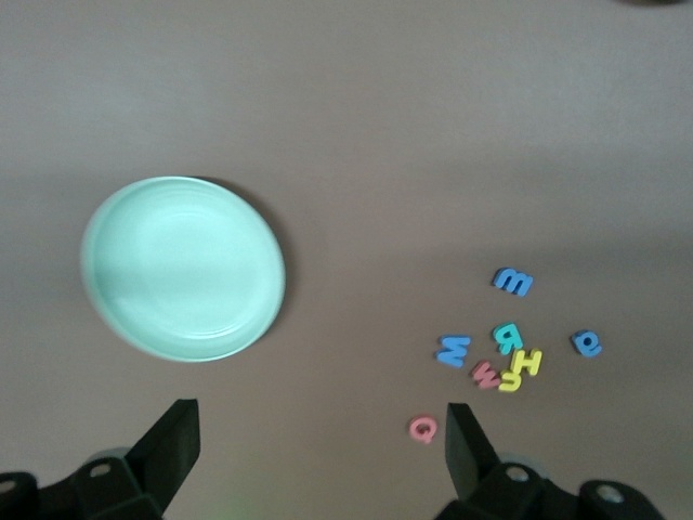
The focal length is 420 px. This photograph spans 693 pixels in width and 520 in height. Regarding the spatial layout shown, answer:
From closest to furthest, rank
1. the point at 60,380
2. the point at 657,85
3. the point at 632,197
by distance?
the point at 657,85
the point at 632,197
the point at 60,380

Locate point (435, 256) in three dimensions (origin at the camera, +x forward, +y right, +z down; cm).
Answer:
(45.3, 9.3, -0.9)

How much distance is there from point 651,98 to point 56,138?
0.58 meters

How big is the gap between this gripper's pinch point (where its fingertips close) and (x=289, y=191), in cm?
30.2

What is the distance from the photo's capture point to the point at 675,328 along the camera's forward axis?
0.49m

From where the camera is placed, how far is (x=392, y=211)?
1.435 feet

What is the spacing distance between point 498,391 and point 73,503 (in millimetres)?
488

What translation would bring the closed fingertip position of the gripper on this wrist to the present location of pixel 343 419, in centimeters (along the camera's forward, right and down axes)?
(35.0, 0.3, 12.8)

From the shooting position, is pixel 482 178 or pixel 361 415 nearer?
pixel 482 178

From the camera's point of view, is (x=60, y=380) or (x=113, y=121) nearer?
(x=113, y=121)

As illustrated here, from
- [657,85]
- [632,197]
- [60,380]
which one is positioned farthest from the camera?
[60,380]

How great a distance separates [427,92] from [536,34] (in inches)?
4.44

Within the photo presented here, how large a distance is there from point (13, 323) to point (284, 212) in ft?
1.10

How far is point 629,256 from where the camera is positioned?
1.502 feet

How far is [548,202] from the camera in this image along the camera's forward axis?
438mm

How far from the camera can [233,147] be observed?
0.41m

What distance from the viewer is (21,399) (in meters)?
0.50

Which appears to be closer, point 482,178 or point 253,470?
point 482,178

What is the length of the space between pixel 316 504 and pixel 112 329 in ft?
1.12

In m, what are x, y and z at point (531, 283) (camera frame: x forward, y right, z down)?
(0.459, 0.199, 0.021)

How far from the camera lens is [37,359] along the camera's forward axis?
1.579ft

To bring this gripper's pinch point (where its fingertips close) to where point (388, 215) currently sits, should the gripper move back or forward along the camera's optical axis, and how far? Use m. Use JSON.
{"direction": "forward", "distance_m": 0.274}

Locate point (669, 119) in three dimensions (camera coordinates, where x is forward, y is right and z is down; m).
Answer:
(0.414, 0.318, -0.144)

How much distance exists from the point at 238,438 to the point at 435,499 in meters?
0.27

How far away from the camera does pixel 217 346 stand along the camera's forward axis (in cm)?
46.2

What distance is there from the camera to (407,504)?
1.829ft

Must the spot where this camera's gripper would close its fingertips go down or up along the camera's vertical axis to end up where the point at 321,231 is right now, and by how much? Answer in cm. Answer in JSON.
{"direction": "up", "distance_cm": 9.7}
